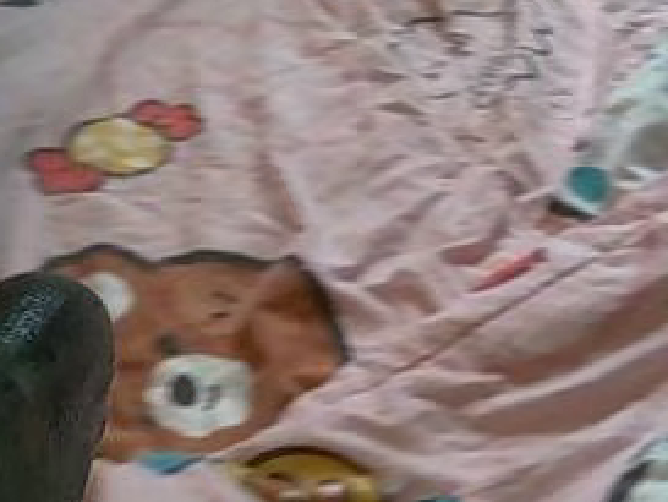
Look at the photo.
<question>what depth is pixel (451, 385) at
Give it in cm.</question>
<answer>Around 47.4 centimeters</answer>
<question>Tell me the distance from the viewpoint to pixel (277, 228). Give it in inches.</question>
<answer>Around 23.7 inches</answer>
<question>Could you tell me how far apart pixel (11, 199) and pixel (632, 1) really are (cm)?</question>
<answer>Around 47.0 centimeters</answer>
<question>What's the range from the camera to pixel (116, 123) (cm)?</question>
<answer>Around 68.7 centimeters</answer>
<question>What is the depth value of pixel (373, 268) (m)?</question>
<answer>Around 0.573 meters</answer>
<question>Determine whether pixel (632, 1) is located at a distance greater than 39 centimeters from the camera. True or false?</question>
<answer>True</answer>
